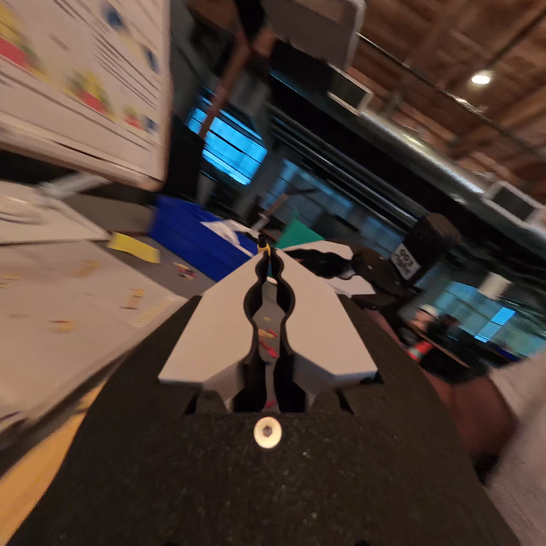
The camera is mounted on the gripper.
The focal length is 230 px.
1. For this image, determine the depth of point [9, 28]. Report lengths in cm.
Looks like 21.0 centimetres.
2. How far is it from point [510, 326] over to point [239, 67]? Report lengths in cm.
Close to 730.4 centimetres.
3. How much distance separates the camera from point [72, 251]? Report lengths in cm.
Close to 33.4 centimetres.
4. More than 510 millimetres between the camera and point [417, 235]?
no
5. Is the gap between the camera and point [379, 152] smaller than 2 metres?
no
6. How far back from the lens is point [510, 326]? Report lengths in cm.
The camera is 489.1 centimetres from point [510, 326].
